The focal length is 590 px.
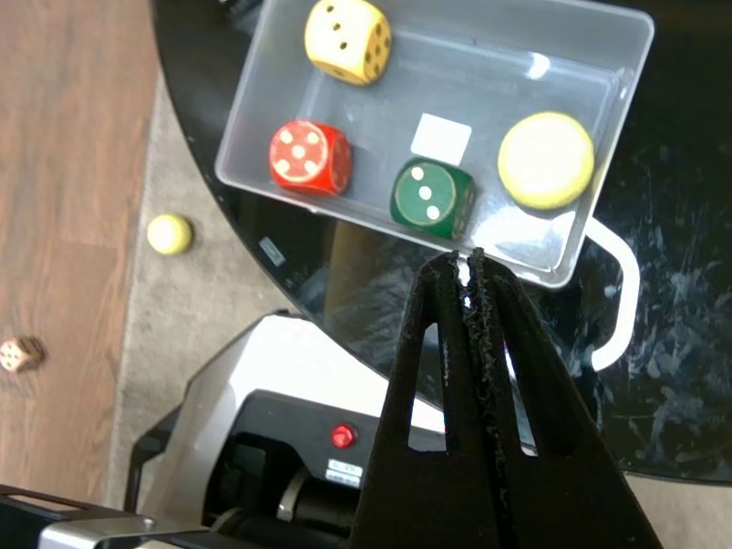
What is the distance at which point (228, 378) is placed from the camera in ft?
2.338

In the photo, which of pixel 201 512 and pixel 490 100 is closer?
pixel 490 100

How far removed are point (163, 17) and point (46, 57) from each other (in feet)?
2.414

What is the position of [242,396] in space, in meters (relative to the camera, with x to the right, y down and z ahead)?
(-0.146, 0.145, 0.707)

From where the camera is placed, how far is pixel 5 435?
1161mm

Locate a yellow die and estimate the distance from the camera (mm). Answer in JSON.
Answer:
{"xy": [349, 36], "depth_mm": 429}

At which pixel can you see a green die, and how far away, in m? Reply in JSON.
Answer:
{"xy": [432, 196], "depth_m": 0.408}

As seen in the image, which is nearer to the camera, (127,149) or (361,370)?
(361,370)

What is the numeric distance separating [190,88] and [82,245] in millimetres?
681

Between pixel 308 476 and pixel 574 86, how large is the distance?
55.3 cm

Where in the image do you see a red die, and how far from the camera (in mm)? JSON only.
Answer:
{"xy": [308, 155], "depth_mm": 438}

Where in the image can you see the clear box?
(606, 65)

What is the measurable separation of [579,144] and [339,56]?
0.183 m

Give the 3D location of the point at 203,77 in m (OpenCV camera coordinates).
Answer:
(-0.140, -0.171, 0.528)

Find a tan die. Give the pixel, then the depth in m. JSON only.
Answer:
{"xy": [21, 355], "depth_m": 1.085}

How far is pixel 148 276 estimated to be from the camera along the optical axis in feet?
3.408

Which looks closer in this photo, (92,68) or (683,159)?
(683,159)

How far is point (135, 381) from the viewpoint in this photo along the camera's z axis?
3.453 feet

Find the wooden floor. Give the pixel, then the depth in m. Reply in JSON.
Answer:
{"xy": [31, 193], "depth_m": 1.140}

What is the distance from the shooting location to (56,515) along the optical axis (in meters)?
0.518

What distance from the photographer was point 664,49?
0.410 metres

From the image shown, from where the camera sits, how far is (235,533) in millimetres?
580

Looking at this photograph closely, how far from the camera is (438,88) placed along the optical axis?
18.10 inches
